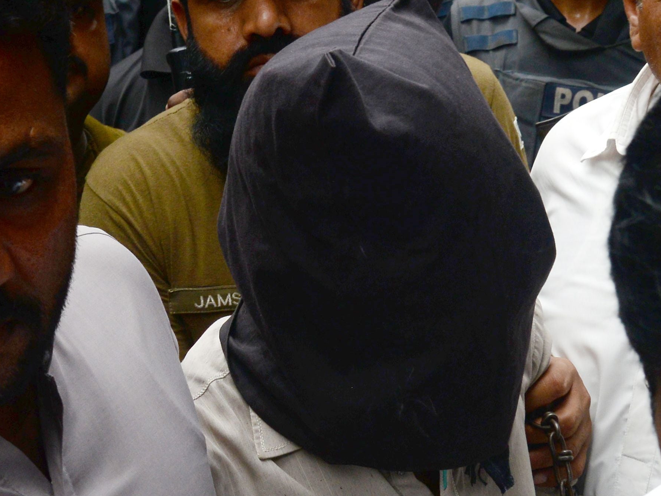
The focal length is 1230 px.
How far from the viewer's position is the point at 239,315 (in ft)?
6.13

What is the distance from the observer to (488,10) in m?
4.19

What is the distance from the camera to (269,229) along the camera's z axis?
1.66 m

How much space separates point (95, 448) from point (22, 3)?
22.6 inches

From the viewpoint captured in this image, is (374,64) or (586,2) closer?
(374,64)

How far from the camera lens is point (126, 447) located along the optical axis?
65.7 inches

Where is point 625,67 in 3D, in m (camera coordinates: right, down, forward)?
(0.95, -0.57, 3.97)

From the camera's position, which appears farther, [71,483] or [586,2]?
[586,2]

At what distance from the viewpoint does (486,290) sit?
1714mm

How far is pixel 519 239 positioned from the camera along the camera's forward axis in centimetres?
175

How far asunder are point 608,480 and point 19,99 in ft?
4.33

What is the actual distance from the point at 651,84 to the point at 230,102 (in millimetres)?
956

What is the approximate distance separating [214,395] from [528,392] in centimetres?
55

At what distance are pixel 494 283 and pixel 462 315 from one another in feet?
0.22

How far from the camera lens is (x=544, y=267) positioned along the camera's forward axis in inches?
71.8

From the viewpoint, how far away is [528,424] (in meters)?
2.05

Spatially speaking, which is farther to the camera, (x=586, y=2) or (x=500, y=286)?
(x=586, y=2)

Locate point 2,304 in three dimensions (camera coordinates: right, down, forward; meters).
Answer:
(-0.39, 0.07, 1.48)

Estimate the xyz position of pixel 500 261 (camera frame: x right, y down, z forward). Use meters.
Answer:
(0.24, 0.02, 1.72)

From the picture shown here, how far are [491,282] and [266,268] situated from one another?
0.31 metres

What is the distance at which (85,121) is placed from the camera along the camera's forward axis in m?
3.44
